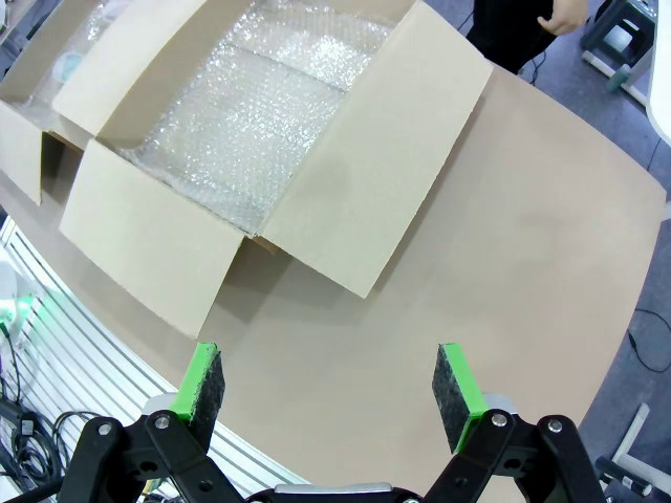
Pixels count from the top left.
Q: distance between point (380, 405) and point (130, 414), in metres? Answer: 0.458 metres
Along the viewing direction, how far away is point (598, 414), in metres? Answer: 1.129 metres
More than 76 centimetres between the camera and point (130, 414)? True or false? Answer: False
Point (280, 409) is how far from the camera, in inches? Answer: 16.3 inches
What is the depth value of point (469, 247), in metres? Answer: 0.426 metres
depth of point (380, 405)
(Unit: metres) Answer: 0.407 metres
